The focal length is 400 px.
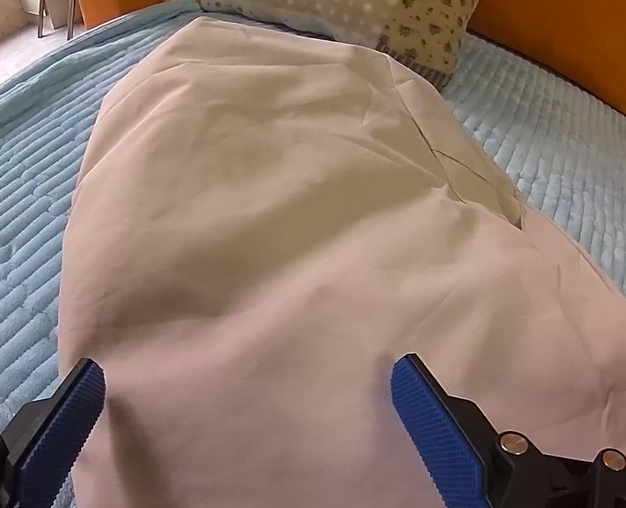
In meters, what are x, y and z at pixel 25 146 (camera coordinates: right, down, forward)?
(-0.290, -0.113, 0.326)

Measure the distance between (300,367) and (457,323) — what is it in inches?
2.22

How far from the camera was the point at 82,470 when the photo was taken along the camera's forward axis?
94 mm

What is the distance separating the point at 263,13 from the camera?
491 millimetres

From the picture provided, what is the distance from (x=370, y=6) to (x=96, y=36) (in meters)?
0.368

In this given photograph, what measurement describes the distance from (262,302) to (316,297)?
19 millimetres

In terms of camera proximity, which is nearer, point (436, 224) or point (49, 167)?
point (436, 224)

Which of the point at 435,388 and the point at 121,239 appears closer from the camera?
the point at 435,388

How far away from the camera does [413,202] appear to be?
0.609ft

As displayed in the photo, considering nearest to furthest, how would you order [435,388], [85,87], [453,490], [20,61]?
[453,490] < [435,388] < [85,87] < [20,61]

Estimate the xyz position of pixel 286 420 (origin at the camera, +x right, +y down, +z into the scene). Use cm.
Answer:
(-0.6, 4.9, 11.1)

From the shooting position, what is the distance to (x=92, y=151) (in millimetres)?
195

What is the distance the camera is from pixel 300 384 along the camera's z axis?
0.118 m

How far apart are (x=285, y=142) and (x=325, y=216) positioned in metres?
0.044

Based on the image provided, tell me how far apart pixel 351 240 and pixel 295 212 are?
0.025 m

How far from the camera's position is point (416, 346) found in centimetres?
12.8

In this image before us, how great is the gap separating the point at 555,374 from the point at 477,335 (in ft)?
0.115

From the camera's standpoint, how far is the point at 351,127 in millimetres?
199

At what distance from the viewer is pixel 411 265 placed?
153mm

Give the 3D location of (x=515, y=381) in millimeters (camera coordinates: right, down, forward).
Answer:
(71, 42, 120)

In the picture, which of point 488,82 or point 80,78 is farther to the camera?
point 488,82

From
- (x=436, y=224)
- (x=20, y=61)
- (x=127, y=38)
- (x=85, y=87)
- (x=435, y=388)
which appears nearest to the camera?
(x=435, y=388)

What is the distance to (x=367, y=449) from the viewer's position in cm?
10.6
